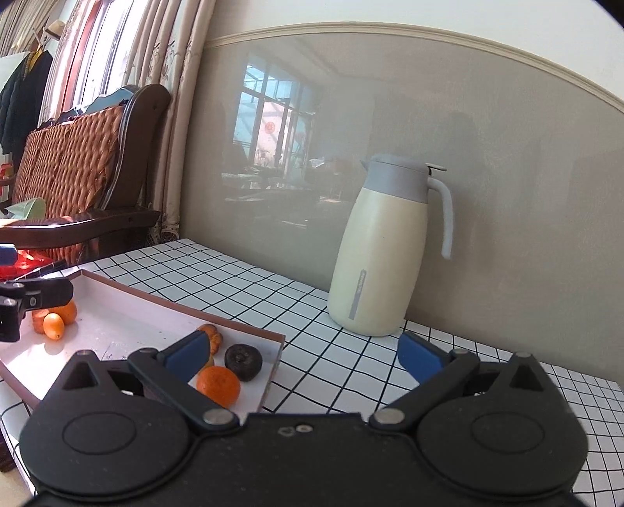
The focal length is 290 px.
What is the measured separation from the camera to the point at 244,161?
0.627 metres

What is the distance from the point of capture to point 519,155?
0.381 metres

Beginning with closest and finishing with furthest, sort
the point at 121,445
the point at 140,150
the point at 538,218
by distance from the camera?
the point at 121,445 → the point at 538,218 → the point at 140,150

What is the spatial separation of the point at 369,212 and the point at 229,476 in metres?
0.391

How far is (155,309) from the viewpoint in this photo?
1.113ft

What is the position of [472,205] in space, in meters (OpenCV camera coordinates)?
(0.293, -0.104, 0.443)

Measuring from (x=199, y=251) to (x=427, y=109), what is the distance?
0.567 metres

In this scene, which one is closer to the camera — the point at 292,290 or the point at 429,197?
the point at 429,197

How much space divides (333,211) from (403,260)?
0.687 ft

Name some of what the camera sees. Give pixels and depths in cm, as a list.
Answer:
- tray (117, 312): 34.6 cm

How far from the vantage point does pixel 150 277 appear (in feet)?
1.562

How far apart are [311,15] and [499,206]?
57.9 cm

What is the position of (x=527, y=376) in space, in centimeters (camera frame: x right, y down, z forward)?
(7.1, 3.5, 6.8)

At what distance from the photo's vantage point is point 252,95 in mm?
582

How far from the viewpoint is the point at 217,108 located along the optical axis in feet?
2.065

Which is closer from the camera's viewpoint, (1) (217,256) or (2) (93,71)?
(1) (217,256)

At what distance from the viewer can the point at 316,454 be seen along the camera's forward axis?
0.046 m

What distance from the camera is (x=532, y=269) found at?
40.9 cm
